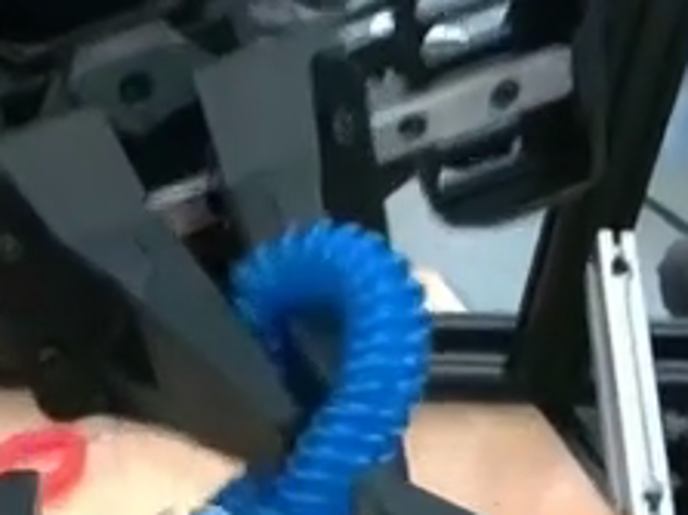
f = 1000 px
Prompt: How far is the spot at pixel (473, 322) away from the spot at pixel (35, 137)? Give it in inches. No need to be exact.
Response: Roughly 18 inches.

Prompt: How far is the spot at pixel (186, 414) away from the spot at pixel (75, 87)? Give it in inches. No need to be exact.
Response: Roughly 3 inches.

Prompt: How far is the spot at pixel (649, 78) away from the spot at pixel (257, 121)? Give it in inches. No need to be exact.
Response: Roughly 15 inches.

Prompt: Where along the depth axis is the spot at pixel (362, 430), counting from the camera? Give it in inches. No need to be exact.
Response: I'd say 5 inches.

